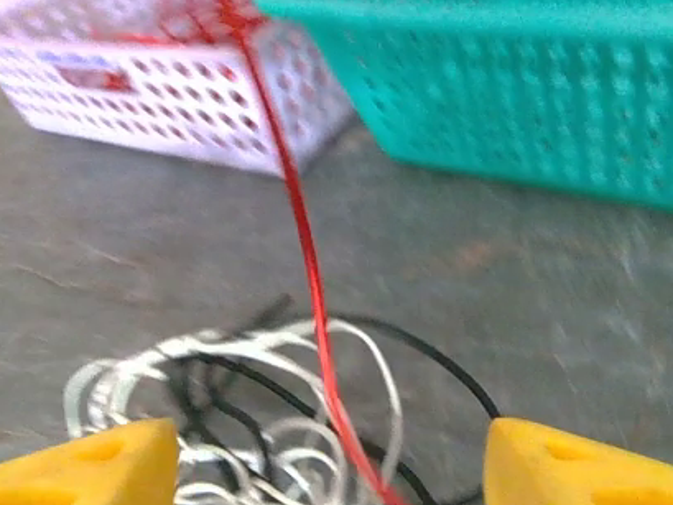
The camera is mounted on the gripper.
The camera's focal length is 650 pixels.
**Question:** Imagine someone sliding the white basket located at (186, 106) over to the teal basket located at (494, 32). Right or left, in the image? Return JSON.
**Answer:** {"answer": "right"}

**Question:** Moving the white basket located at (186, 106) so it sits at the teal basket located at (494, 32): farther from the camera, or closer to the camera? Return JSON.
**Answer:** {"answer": "closer"}

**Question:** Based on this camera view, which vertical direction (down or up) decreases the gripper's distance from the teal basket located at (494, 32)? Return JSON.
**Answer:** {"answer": "up"}

